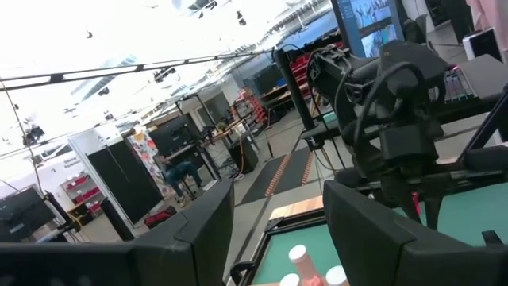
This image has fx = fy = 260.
### How far am I from the pink bottle seen at <300, 259>, measured at the fingertips? In meters, please. Round it. Digits only.
0.28

